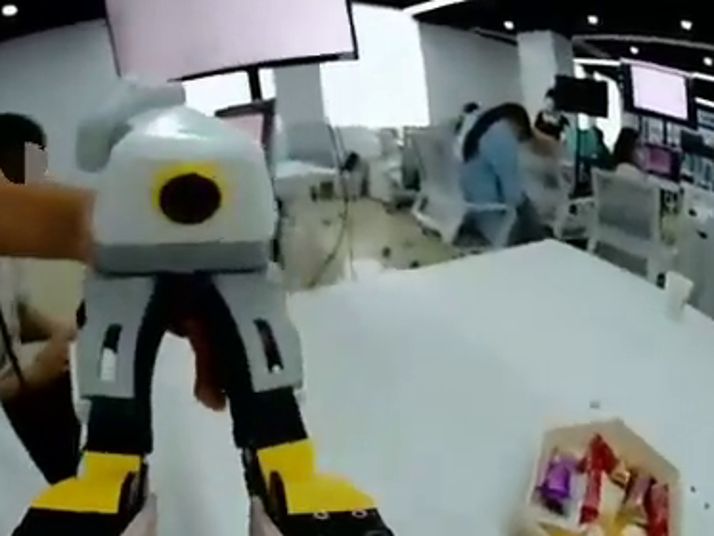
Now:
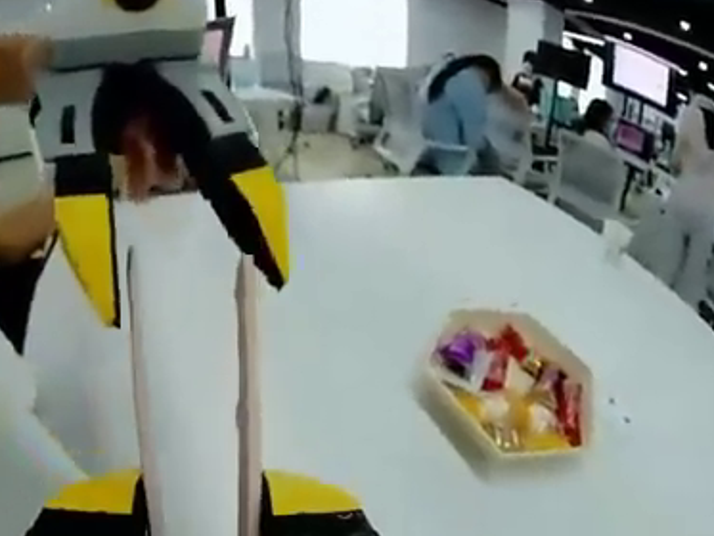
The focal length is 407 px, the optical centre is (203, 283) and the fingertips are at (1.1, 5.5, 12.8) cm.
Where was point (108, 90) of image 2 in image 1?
[158, 305]
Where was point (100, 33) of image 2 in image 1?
[150, 241]
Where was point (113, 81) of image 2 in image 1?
[165, 293]
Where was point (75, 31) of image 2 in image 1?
[123, 236]
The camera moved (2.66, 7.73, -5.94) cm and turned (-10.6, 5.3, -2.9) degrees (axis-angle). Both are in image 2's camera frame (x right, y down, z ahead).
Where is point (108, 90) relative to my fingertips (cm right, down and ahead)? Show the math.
Same point in image 1: (158, 305)
Lens distortion: too large to triangulate
Estimated depth ~ 17.6 cm
Right of the camera ~ -4.6 cm
Down from the camera ~ -9.3 cm
From the fingertips = (right, down, depth) - fingertips = (-4.6, -9.3, 17.6) - (1.1, 5.5, 12.8) = (-5.7, -14.8, 4.8) cm
Is that point where the fingertips would close? no
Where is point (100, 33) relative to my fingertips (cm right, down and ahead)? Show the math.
Same point in image 1: (150, 241)
Lens distortion: too large to triangulate
Estimated depth ~ 15.2 cm
Right of the camera ~ -4.6 cm
Down from the camera ~ -11.2 cm
From the fingertips = (right, down, depth) - fingertips = (-4.6, -11.2, 15.2) - (1.1, 5.5, 12.8) = (-5.7, -16.7, 2.4) cm
Is that point where the fingertips would close? no
